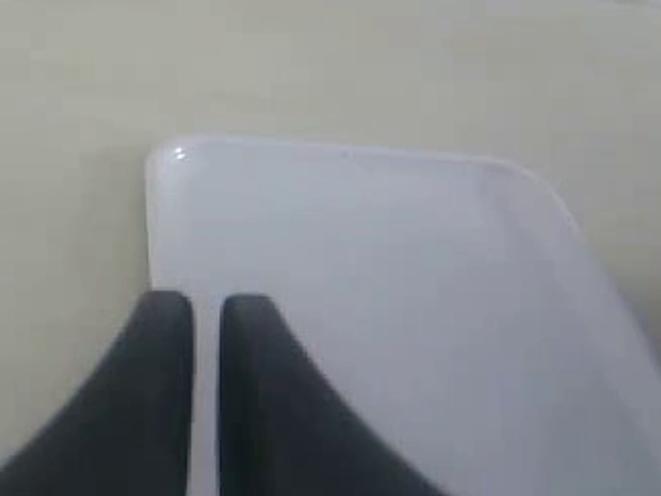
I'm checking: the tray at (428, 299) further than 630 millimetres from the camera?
No.
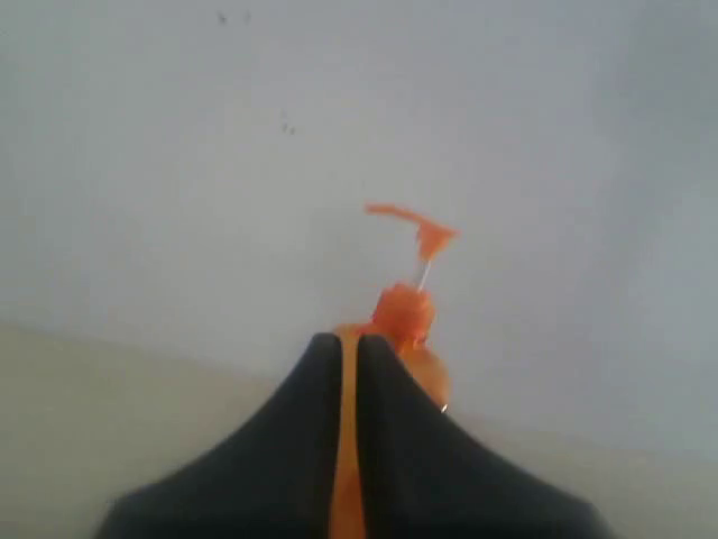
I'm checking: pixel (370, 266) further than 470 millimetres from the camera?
Yes.
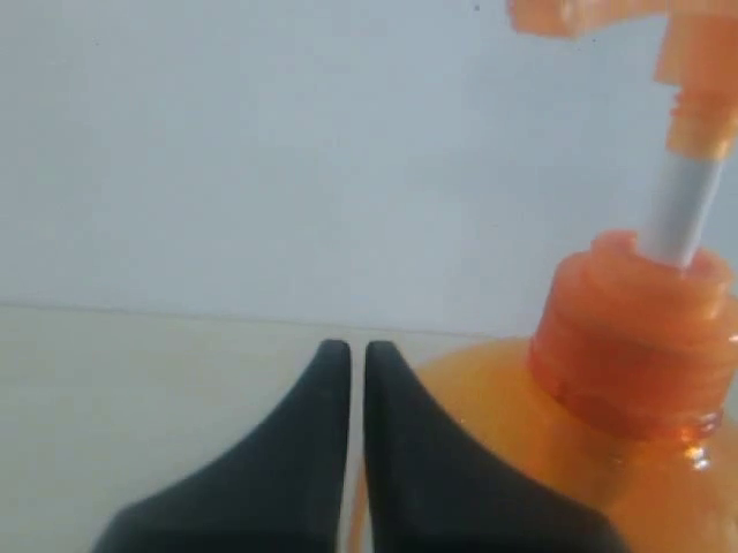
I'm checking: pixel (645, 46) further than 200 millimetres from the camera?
Yes.
